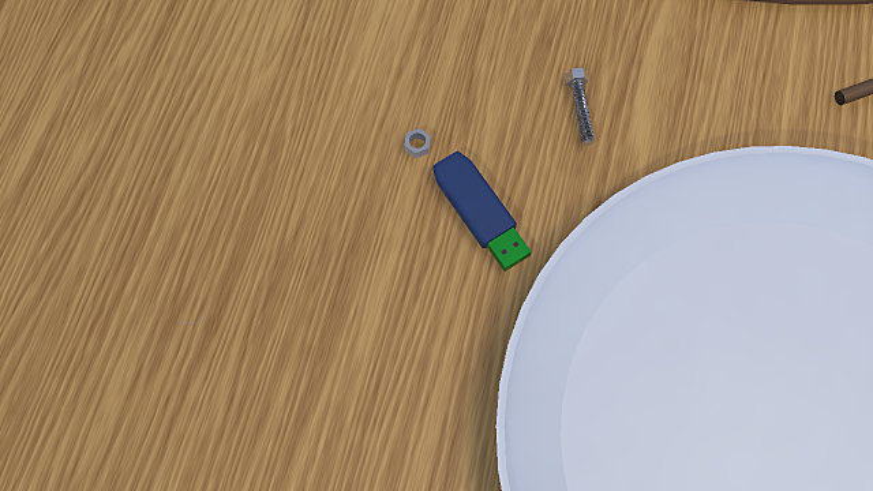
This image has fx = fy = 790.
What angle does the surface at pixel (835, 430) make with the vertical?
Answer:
90 degrees
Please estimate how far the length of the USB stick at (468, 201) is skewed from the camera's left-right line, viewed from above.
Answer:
57 degrees
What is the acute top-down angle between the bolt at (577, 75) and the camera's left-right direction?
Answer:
84 degrees
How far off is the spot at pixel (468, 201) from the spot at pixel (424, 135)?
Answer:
3.3 centimetres
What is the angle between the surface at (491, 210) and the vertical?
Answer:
90 degrees
